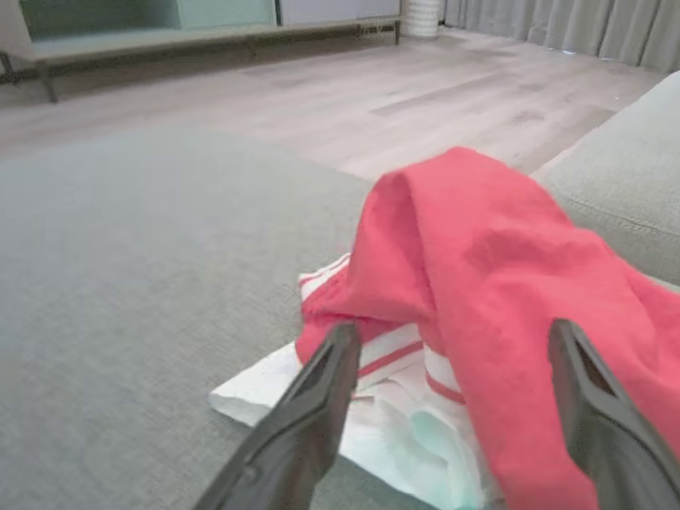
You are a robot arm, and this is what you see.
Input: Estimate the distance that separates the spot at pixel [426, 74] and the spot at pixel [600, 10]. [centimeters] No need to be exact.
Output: 164 cm
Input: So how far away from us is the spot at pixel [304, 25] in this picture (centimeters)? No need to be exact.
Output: 242 cm
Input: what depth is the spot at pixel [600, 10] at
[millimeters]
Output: 2989 mm
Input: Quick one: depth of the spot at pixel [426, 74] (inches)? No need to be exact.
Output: 93 in
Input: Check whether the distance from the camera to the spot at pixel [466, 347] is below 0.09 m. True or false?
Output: False
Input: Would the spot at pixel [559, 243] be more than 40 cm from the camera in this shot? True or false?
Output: False
